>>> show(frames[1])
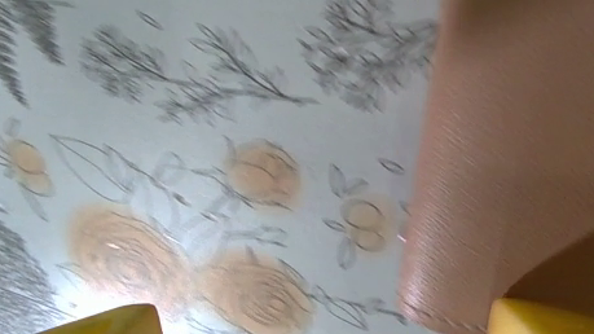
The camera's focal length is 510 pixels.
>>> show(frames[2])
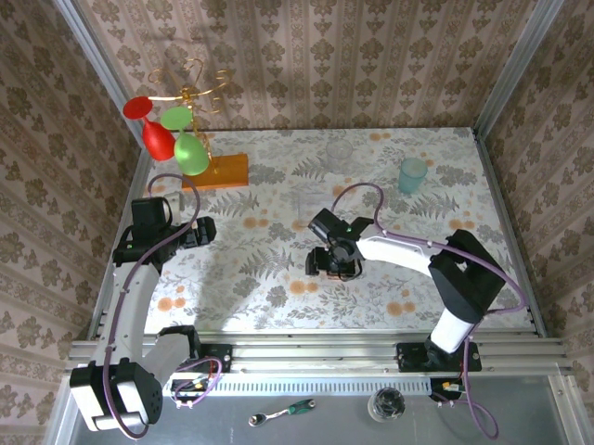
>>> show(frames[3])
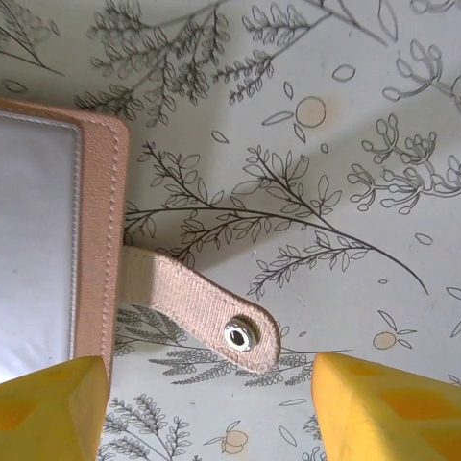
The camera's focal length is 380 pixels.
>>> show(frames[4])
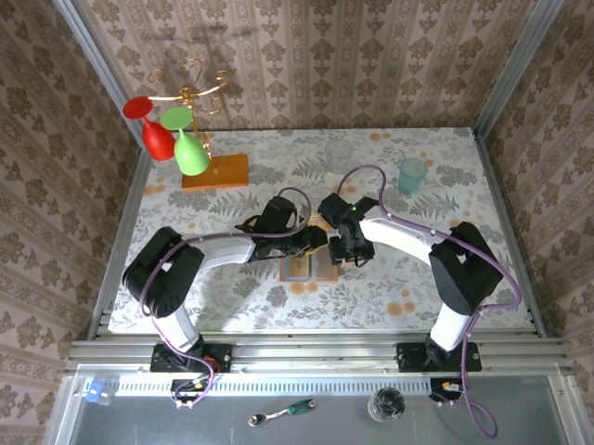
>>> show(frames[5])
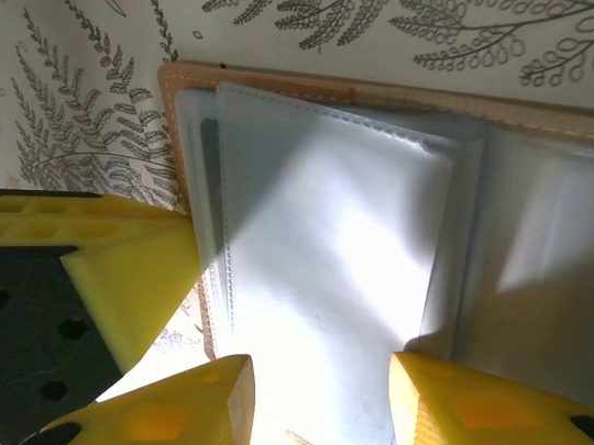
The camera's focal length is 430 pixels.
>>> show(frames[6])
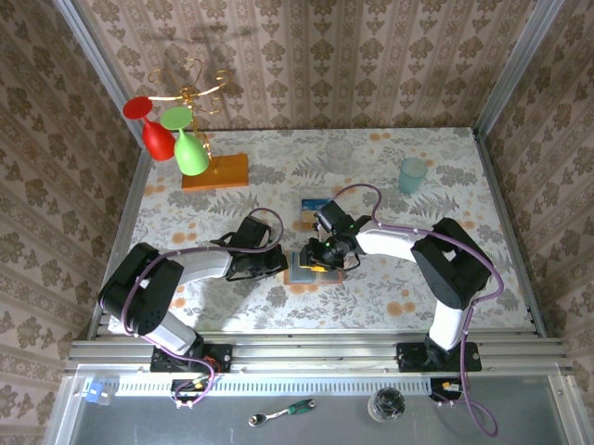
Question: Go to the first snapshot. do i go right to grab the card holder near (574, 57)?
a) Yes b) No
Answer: a

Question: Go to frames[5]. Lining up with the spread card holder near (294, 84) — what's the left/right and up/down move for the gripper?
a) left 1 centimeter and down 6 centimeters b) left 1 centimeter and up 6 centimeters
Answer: b

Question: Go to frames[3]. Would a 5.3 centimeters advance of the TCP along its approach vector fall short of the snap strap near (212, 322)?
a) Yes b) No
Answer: b

